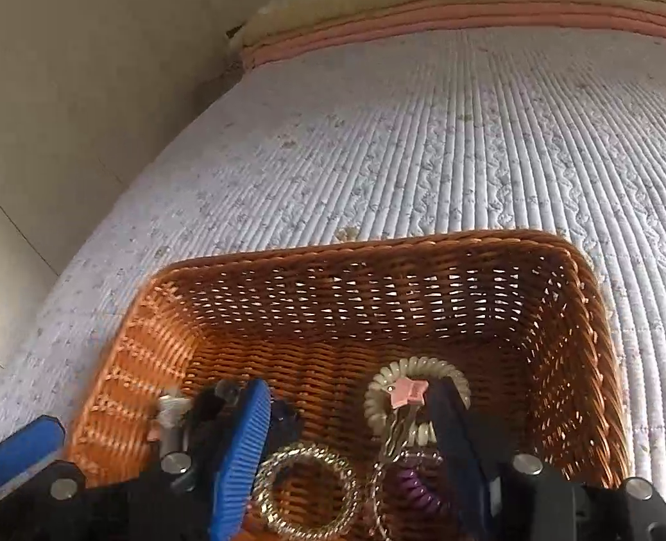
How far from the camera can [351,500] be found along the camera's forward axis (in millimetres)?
164

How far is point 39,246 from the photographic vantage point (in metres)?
0.978

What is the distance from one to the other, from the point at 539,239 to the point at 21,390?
522 mm

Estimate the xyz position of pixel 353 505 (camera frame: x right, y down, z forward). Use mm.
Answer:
(8, 110, 163)

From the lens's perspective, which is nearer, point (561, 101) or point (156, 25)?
point (561, 101)

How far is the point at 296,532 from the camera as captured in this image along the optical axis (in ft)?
0.519

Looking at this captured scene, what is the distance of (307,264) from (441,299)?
0.079 meters

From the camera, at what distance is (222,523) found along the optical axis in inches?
2.65

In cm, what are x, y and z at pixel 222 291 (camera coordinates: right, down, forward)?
(-7.6, 1.4, 26.3)

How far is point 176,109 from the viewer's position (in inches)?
58.11

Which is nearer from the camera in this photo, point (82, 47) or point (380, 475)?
point (380, 475)

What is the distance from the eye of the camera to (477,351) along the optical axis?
0.210m

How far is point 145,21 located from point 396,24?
3.654 feet

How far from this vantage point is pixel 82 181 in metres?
1.116

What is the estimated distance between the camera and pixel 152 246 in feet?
1.425

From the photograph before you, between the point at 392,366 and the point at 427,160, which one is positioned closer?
the point at 392,366

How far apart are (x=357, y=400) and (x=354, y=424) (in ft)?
0.048

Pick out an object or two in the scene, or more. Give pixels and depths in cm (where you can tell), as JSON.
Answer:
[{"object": "purple coil", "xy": [416, 486], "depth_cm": 15.6}, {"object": "cream coil band", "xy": [416, 374]}, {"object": "quilted bed", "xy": [483, 133], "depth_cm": 39.1}, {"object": "clear coil ring", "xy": [304, 493]}]
